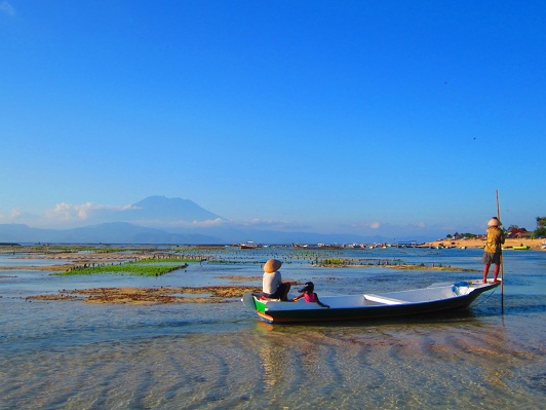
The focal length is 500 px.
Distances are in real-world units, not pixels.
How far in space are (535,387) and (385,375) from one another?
9.33ft

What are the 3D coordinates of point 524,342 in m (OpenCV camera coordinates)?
(6.93, 3.79, 13.69)

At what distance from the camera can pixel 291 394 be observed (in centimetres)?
934

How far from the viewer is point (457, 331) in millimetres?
15386

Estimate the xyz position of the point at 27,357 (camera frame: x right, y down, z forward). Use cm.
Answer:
(-601, 372, 1230)

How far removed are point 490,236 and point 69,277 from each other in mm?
28447

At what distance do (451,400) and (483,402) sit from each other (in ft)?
1.83

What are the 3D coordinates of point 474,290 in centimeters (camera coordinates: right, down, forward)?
(751, 318, 1855)

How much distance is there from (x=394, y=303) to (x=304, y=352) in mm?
5945

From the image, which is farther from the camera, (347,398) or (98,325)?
(98,325)

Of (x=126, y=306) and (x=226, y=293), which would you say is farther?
(x=226, y=293)

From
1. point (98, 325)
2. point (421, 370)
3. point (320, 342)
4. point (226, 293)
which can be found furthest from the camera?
point (226, 293)

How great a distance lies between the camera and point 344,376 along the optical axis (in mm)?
10437

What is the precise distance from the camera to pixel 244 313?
1881cm

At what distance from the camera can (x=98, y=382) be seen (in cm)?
1009

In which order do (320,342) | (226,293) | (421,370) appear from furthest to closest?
(226,293), (320,342), (421,370)

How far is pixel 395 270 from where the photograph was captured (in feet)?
155

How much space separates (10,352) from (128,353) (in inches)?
119

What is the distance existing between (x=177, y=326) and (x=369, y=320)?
257 inches

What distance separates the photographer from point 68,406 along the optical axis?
28.5 feet

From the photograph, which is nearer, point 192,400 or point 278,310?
point 192,400

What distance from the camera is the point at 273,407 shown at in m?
8.63

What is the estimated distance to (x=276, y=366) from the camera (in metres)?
11.4
